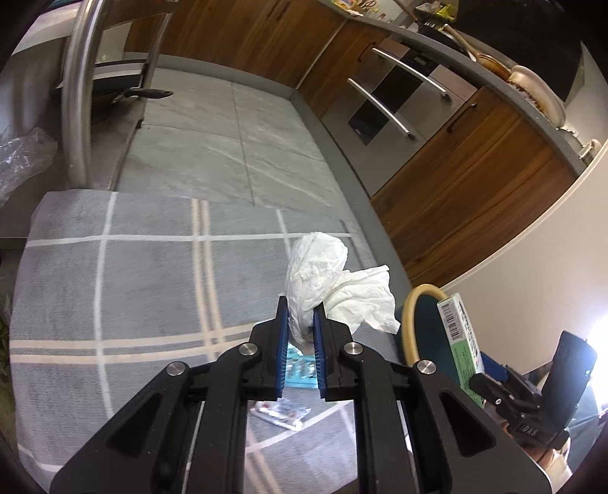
- Find which of pixel (493,187) and pixel (135,214) lies farther from the camera.
- pixel (493,187)
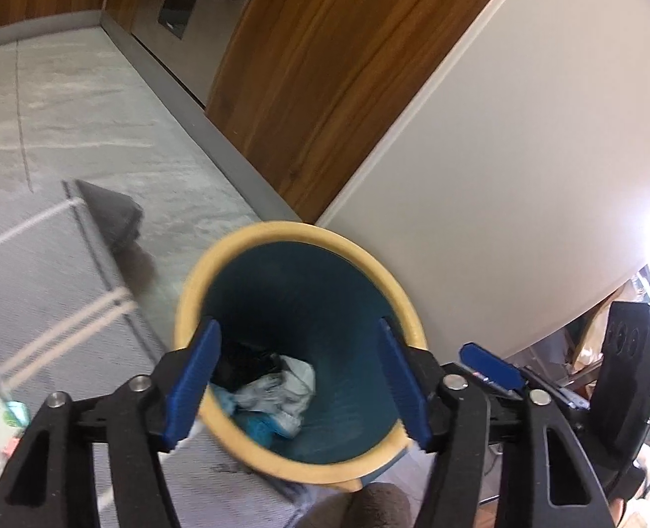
- Find which of pixel (146,160) and pixel (349,79) lies farther from the camera.
- pixel (146,160)
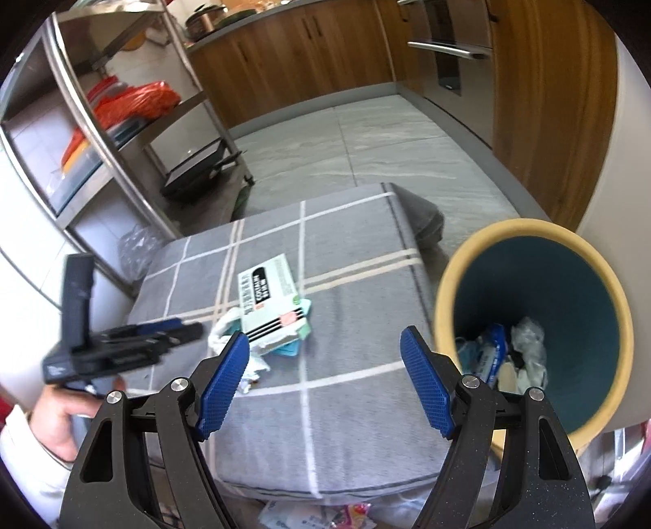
- Find which of pixel (186,330) and pixel (507,421) lies farther from the camera.
- pixel (186,330)
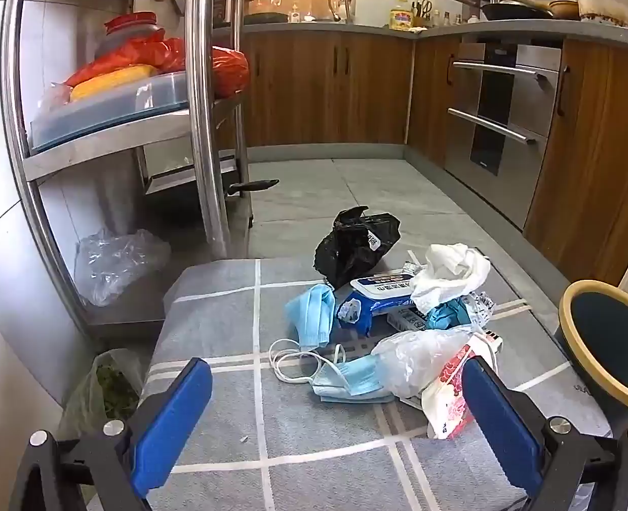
- Find which of pixel (276,375) and pixel (358,83) lies farther from the camera.
- pixel (358,83)
